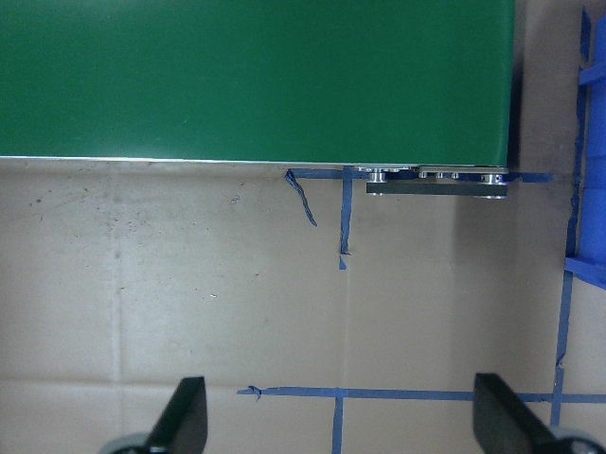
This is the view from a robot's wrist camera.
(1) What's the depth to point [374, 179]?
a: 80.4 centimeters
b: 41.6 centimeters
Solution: b
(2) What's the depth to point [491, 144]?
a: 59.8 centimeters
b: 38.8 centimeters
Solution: b
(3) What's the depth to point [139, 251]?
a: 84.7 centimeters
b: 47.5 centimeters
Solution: b
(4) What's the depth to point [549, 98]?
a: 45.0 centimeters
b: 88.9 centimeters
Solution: a
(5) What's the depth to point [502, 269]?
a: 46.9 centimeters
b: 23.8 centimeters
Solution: a
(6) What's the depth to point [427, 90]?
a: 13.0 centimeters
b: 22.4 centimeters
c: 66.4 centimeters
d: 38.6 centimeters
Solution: d
